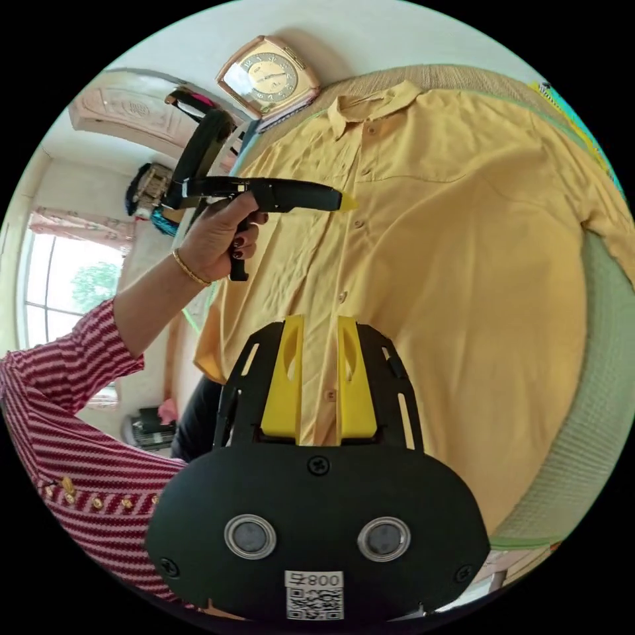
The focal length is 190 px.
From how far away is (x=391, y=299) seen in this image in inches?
7.39

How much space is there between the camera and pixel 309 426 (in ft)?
0.711

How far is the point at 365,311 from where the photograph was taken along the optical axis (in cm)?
19.5

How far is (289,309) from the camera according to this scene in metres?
0.274

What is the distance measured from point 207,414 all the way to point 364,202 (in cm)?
51.4

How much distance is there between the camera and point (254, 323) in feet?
1.042

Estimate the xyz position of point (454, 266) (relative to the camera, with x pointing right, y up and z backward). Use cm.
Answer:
(13.6, 5.7, -15.4)

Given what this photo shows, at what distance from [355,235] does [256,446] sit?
0.242 m

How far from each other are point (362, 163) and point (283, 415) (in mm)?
353

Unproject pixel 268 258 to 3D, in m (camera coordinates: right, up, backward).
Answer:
(-0.097, 0.121, -0.328)

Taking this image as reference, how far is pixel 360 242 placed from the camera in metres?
0.220

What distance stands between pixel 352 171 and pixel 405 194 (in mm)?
113

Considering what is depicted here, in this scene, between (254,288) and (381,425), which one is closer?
(381,425)

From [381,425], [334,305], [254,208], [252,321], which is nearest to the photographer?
[381,425]

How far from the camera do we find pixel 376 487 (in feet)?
0.124

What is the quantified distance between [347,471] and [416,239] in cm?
21.4

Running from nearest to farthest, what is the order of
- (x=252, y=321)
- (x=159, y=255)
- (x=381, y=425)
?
(x=381, y=425) → (x=252, y=321) → (x=159, y=255)

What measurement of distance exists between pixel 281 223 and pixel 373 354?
1.082 ft

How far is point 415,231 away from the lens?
17.8 cm

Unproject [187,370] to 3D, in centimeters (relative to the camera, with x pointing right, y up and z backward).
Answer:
(-190.2, -67.0, -222.9)

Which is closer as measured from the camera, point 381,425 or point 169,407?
point 381,425

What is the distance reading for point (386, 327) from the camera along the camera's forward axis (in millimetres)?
189

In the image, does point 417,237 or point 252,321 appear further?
point 252,321
